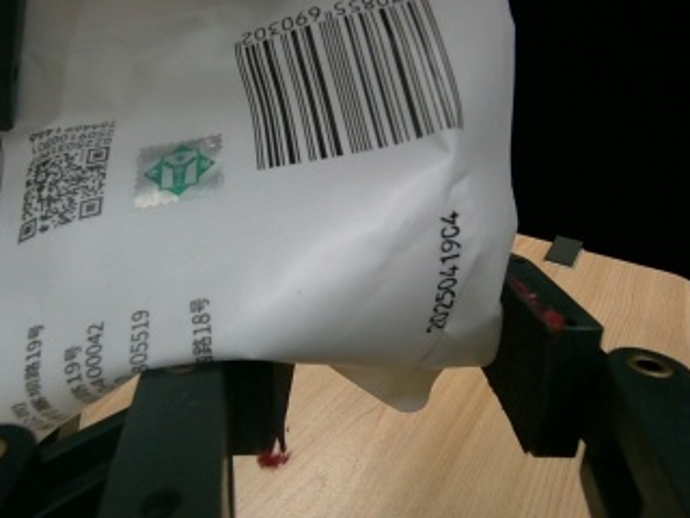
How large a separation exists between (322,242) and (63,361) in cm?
3.9

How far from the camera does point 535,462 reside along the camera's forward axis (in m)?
0.20

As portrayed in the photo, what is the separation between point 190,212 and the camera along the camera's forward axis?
6.6 centimetres

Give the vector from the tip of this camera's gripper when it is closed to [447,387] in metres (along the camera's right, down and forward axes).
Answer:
(0.043, 0.059, 0.125)

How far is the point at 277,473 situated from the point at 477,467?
0.09 meters

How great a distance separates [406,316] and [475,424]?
17.8 cm

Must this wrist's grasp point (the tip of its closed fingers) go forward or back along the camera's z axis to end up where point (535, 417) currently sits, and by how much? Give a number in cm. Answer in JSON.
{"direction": "back", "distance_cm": 4.2}

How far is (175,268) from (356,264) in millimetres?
25

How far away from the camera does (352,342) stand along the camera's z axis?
0.06 meters

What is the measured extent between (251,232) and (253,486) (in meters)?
0.16

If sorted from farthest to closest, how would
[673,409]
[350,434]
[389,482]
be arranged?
[350,434], [389,482], [673,409]

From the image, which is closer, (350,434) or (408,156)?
(408,156)

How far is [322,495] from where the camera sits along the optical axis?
186mm

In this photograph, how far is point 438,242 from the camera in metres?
0.06

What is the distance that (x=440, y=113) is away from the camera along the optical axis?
2.47 inches

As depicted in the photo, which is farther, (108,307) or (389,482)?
(389,482)

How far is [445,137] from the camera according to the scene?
6.2 cm

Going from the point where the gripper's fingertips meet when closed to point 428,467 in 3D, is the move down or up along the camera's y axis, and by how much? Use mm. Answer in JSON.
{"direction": "down", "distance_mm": 82}

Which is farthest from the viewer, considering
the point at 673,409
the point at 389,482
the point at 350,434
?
the point at 350,434

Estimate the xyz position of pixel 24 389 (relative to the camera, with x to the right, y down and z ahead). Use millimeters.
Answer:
(-45, 18, 64)

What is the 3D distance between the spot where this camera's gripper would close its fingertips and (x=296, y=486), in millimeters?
119

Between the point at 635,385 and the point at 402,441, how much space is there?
162 millimetres

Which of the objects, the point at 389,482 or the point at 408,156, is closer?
the point at 408,156

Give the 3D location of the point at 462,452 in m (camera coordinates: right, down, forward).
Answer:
(0.052, 0.085, 0.205)

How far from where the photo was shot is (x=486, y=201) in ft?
0.21

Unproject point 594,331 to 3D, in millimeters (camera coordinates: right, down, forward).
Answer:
(35, 10, 66)

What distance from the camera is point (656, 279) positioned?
32.7 cm
